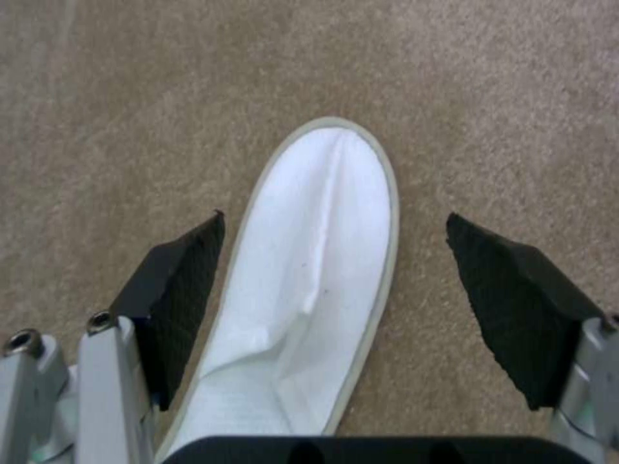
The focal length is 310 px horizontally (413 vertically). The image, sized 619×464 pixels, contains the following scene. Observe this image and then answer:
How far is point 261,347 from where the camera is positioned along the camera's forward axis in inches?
7.33

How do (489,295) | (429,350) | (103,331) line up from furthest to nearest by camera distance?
(429,350) → (489,295) → (103,331)

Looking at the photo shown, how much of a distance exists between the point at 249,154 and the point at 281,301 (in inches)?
4.44

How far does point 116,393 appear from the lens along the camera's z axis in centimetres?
6.2

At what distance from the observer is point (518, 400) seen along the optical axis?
0.584 ft

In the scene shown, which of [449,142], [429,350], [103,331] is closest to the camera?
[103,331]

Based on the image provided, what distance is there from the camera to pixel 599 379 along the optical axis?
0.07 m

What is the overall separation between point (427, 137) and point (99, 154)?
0.961 feet

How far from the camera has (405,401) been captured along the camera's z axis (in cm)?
18.9

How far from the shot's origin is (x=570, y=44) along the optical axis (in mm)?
237

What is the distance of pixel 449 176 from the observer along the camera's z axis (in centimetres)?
23.0

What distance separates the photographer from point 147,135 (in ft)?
0.95

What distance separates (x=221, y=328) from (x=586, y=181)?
25.0 cm

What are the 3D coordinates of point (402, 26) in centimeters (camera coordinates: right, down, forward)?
(8.1, -13.4, 27.2)

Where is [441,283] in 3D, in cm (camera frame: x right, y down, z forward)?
(8.7, 2.6, 20.8)

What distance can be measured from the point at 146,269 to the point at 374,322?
0.478ft

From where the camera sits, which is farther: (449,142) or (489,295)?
(449,142)

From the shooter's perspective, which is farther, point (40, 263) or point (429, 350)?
point (40, 263)

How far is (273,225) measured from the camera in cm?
21.2

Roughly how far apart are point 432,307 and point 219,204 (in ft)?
0.56

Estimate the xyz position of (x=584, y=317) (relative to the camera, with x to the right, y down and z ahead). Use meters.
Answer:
(0.066, 0.016, 0.075)

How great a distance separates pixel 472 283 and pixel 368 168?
125 mm

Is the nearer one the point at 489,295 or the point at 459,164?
the point at 489,295
